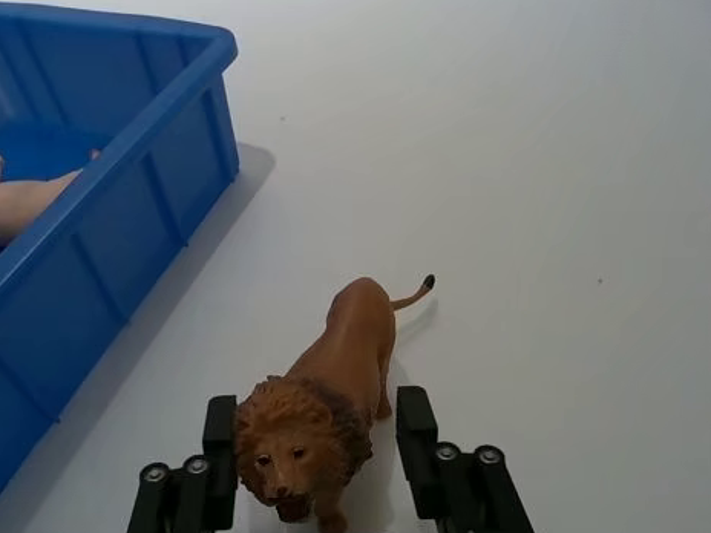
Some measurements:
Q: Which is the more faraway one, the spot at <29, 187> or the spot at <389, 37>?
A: the spot at <389, 37>
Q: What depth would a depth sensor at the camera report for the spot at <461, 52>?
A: 37.3 centimeters
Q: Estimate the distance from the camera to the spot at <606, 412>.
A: 21.8 centimeters
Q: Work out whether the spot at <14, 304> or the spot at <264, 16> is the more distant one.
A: the spot at <264, 16>
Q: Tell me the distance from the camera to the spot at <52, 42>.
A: 29.2 centimeters
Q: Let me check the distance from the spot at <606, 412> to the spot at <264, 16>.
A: 33.7 centimeters
